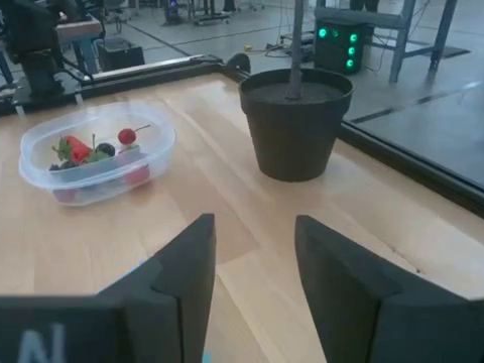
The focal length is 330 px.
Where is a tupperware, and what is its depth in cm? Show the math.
Location: (90, 183)
Opposite edges: (23, 177), (172, 128)
Size in the image = √((172 − 23)² + (177 − 128)²) = 157 px
Actual size ≈ 16.7 cm
Distance from the camera = focal length × actual size ÷ size in the image = 330 × 16.7 ÷ 157 = 35.1 cm
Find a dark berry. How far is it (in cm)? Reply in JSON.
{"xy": [105, 147], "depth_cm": 41.2}
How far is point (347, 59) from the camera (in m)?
3.09
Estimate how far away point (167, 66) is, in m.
0.74
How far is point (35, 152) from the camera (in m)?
0.40
